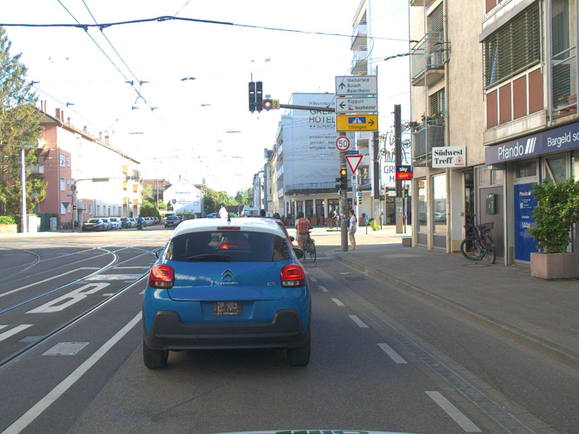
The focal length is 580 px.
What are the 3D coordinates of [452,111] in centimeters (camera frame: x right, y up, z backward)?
(525, 322, -1877)

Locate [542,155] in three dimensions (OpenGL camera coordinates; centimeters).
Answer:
(577, 133, -1326)

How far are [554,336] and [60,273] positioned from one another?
1285cm

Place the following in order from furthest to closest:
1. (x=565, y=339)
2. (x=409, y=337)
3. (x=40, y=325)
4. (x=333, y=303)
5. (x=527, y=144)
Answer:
(x=527, y=144)
(x=333, y=303)
(x=40, y=325)
(x=409, y=337)
(x=565, y=339)

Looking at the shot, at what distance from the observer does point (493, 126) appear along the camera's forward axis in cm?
1434

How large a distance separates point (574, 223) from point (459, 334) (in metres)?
5.91

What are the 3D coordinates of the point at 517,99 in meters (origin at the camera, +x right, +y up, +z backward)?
(5.08, 2.49, -12.97)

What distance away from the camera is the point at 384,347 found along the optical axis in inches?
272

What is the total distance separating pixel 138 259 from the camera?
64.9ft

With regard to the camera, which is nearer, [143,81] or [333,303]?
[333,303]

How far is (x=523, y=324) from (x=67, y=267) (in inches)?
537

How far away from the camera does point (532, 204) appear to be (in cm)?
1387

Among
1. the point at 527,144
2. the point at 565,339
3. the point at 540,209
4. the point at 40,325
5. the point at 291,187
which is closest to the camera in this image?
the point at 565,339

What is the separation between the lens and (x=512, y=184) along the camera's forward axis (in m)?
14.8

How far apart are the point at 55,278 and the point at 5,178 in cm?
6063

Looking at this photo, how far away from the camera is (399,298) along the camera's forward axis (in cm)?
1071

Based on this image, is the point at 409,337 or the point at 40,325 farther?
the point at 40,325

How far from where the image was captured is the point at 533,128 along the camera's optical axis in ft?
40.5

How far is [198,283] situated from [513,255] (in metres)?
11.3

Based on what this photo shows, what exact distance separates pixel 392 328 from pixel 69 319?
15.6 feet

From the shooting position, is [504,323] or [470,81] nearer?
[504,323]

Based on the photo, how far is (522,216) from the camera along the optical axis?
566 inches

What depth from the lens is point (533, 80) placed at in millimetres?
12357
